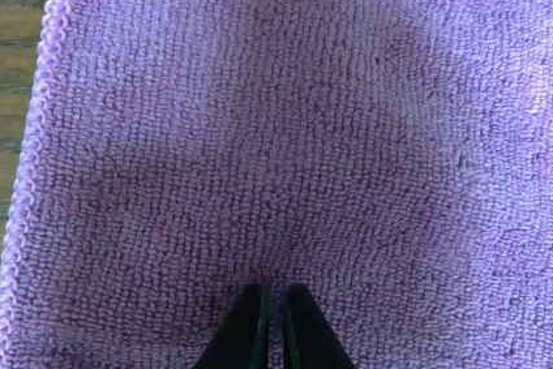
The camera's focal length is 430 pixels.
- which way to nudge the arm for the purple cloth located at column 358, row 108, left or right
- Right
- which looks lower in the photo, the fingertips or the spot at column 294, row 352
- The spot at column 294, row 352
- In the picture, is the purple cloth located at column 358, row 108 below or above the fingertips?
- Above
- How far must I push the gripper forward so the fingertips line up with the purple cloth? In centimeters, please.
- 2.6 cm
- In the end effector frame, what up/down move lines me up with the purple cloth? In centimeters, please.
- Up 3.7 cm
